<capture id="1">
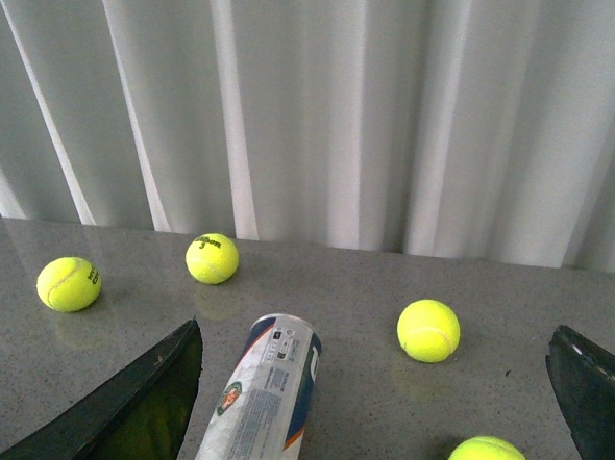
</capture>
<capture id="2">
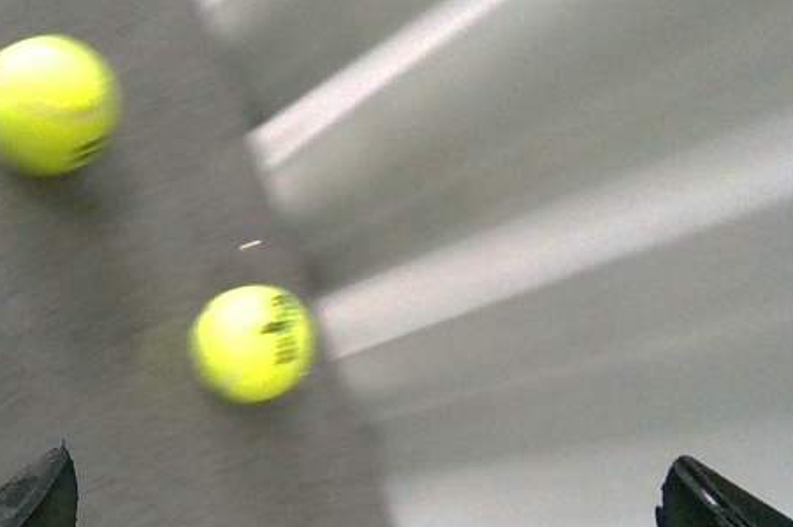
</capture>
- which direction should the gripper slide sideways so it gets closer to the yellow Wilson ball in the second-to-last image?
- right
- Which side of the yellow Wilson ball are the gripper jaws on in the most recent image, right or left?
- right
